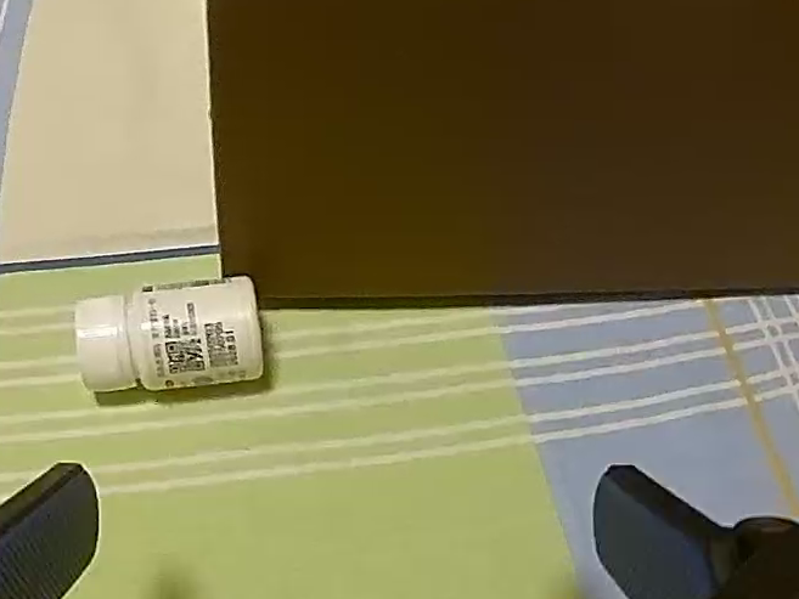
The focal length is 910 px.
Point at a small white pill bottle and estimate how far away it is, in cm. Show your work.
Position in the image: (192, 333)
Opposite edges: (75, 348), (260, 326)
Apparent size = sqrt((260 - 75)**2 + (348 - 326)**2) = 186 px
Real size ~ 4.8 cm
Depth = focal length * real size / apparent size = 910 * 4.8 / 186 = 23.5 cm
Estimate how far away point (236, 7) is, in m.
0.173
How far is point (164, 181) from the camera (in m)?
0.285
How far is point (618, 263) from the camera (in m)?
0.253
